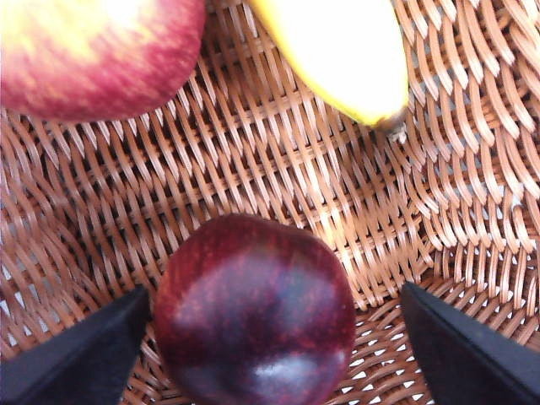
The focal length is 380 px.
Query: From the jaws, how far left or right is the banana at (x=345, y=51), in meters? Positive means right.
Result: 0.019
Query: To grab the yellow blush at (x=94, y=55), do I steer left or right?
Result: left
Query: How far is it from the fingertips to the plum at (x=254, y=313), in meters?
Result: 0.030
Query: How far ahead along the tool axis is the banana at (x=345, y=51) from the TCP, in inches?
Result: 0.6
